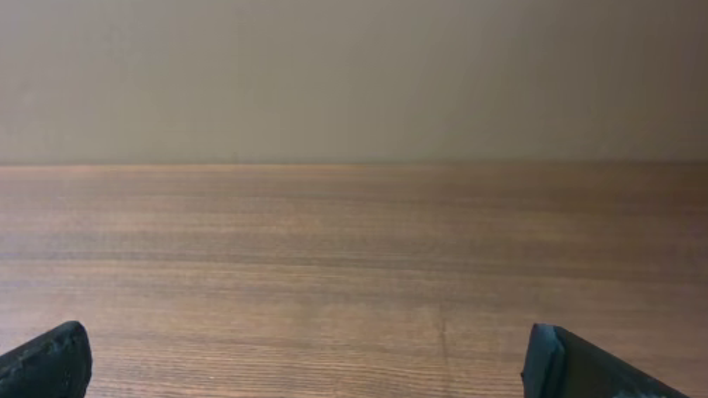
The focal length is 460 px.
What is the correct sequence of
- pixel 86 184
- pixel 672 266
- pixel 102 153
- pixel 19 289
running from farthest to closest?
1. pixel 102 153
2. pixel 86 184
3. pixel 672 266
4. pixel 19 289

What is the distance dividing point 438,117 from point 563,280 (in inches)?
10.85

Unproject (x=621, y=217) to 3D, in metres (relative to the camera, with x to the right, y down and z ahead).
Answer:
(0.284, 0.019, 0.510)

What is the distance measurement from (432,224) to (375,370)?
205 millimetres

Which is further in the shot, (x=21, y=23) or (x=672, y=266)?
(x=21, y=23)

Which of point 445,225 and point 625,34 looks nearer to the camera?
point 445,225

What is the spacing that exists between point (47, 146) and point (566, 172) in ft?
2.372

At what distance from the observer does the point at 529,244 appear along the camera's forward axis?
0.463 metres

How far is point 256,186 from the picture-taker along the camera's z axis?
57.5cm

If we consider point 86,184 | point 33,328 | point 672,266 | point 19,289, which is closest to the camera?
point 33,328

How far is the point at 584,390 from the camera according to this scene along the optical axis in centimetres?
8.3

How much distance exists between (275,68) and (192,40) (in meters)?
0.111

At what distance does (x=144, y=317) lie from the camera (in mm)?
365

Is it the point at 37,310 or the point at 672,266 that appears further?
the point at 672,266

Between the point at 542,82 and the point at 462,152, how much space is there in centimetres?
13.2

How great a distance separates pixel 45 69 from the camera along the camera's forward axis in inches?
22.63

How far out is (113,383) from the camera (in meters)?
0.309

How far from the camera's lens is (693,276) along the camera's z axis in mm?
421

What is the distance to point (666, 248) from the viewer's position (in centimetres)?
45.7

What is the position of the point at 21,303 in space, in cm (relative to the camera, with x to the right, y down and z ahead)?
(-29.1, 9.2, 37.8)

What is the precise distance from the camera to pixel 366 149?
634 mm

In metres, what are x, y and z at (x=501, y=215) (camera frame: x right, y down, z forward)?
(0.159, 0.018, 0.512)

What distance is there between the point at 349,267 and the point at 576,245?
0.728ft
